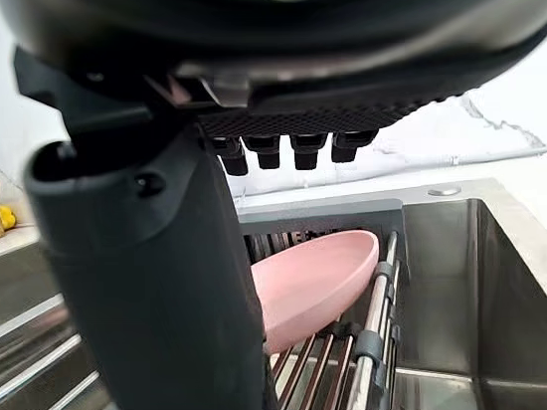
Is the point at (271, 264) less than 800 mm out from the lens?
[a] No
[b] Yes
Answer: [b] Yes
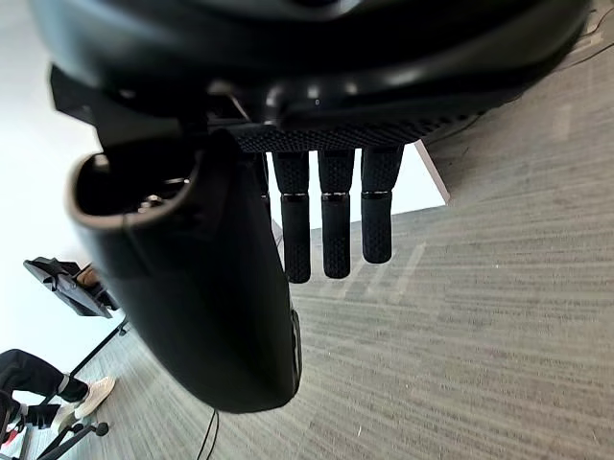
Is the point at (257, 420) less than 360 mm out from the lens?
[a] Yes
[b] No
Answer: [b] No
